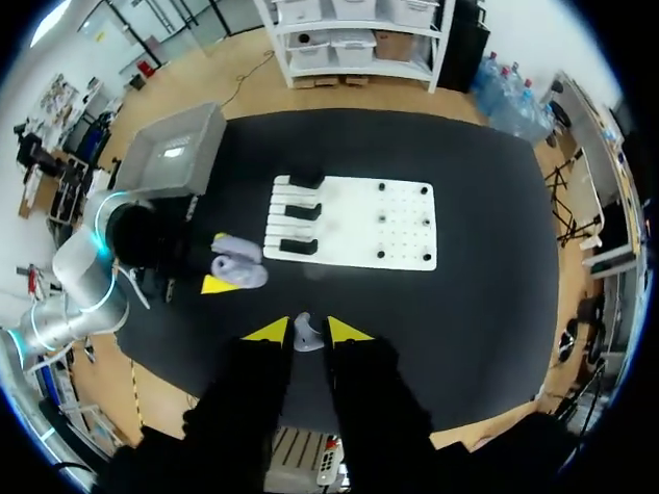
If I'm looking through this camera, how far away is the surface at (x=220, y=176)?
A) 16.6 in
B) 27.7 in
A
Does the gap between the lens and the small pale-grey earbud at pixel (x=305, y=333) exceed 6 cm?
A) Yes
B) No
A
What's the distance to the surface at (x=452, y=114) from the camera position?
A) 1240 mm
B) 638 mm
A
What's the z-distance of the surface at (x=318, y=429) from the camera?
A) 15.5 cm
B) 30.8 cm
B
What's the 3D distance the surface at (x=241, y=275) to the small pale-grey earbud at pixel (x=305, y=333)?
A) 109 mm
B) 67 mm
A
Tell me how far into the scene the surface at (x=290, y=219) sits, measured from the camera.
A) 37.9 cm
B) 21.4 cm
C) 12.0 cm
A
